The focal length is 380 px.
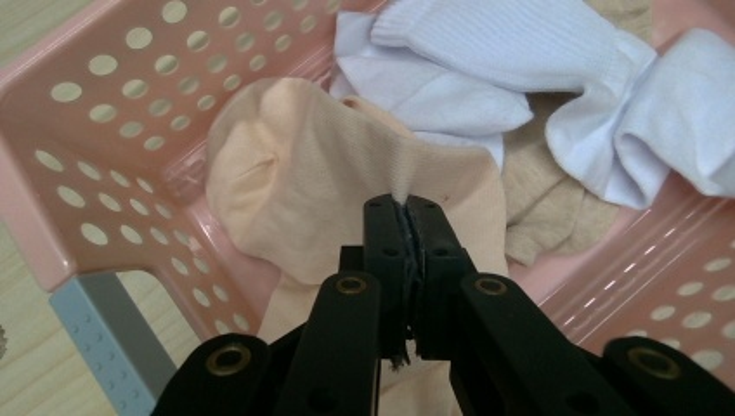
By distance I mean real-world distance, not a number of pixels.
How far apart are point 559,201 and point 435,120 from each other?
65 millimetres

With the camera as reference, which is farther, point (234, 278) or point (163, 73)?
point (234, 278)

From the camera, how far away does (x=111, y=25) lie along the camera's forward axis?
0.118 metres

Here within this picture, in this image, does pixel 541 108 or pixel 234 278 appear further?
pixel 234 278

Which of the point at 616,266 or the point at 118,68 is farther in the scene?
the point at 616,266

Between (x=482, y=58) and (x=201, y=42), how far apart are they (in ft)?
0.379

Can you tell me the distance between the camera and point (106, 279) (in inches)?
4.28

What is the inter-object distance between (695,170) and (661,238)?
1.30 inches

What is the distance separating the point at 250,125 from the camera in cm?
16.5

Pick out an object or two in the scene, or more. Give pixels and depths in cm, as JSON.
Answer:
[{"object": "peach sock", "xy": [312, 163], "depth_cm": 14.2}, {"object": "beige sock", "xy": [536, 200], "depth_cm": 15.8}]

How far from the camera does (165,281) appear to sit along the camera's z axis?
13.5cm

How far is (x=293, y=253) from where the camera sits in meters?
0.164

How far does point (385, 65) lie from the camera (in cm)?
16.6

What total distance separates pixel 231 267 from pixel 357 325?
0.134 meters

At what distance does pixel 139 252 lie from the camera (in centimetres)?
13.1

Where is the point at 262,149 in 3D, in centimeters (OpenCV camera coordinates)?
(-4.5, -2.5, 16.5)

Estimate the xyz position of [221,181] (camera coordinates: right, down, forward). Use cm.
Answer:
(-6.5, -1.2, 16.9)

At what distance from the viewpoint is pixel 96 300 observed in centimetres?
10.1
